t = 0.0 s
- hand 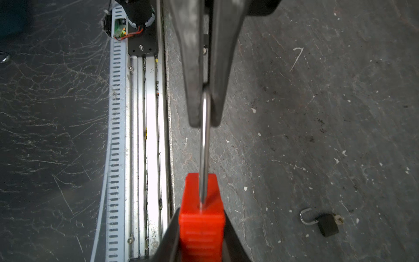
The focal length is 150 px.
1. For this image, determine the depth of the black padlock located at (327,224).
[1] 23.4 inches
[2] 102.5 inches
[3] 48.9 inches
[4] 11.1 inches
4
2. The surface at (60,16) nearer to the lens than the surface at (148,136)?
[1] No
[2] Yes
1
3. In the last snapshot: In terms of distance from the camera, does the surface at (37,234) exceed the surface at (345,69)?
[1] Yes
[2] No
2
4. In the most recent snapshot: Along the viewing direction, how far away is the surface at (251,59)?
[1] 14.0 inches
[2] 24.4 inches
1
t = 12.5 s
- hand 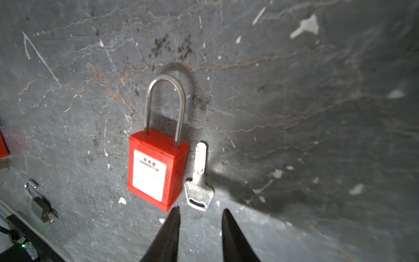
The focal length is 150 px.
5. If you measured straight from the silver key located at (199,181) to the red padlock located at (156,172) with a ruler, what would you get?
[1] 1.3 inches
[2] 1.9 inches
1
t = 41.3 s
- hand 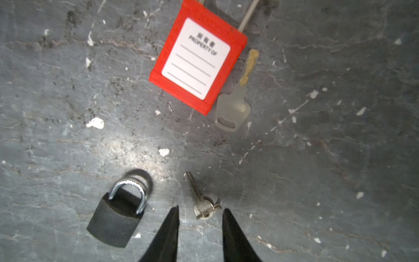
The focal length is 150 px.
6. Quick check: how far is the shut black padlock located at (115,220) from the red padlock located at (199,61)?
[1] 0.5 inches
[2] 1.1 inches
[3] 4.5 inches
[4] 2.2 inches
3
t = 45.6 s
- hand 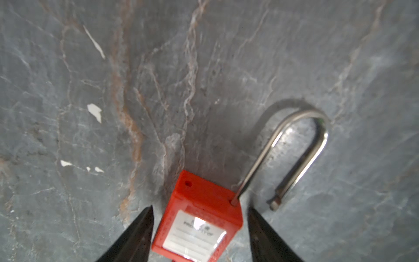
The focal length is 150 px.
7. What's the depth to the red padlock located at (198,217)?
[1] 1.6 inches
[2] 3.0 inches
2
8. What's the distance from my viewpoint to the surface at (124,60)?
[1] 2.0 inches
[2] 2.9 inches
2
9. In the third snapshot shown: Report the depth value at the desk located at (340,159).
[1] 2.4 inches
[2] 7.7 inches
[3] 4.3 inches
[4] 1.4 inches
3
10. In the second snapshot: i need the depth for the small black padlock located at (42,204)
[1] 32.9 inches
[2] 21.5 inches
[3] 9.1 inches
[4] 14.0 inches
3
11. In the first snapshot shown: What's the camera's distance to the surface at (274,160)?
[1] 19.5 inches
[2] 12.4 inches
2
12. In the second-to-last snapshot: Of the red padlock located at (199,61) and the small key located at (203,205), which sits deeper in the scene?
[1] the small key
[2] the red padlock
1
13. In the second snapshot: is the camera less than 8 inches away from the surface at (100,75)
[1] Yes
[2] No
1
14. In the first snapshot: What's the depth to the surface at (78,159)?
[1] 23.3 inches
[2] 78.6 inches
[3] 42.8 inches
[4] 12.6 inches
4
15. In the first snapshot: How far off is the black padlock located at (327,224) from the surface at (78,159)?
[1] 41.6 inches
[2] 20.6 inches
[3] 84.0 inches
2
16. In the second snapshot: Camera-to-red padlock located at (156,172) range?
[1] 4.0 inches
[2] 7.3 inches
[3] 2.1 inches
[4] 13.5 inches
1
